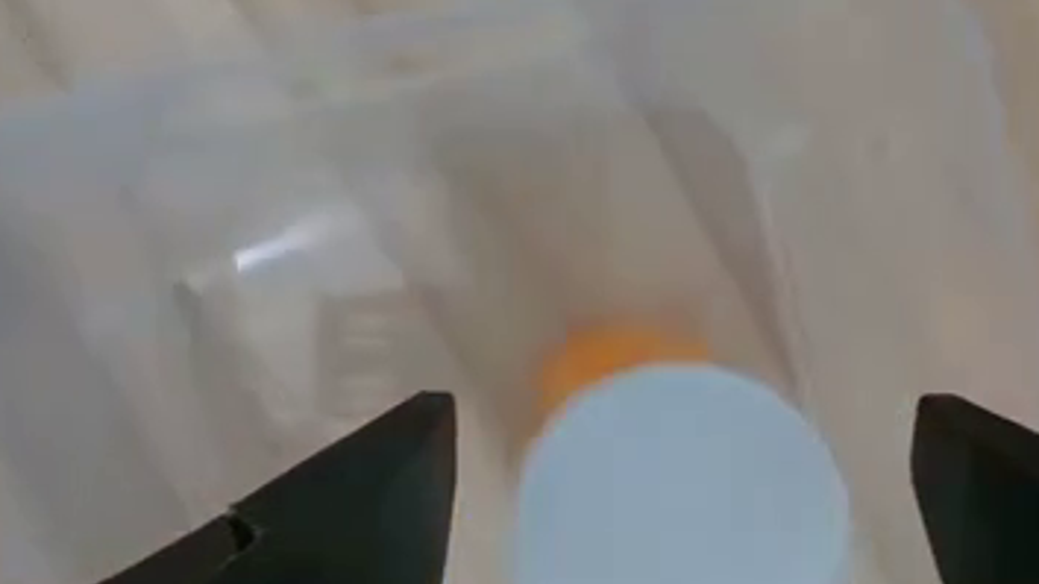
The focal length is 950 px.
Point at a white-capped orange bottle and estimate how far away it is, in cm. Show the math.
Location: (682, 532)
Edge pixels: (515, 559), (846, 559)
Size in the image = 846 - 515 = 331 px
True size ~ 4.4 cm
Distance from the camera = focal length * true size / size in the image = 950 * 4.4 / 331 = 12.6 cm
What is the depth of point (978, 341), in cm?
20.0
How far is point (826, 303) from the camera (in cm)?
19.7
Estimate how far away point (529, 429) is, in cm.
19.2
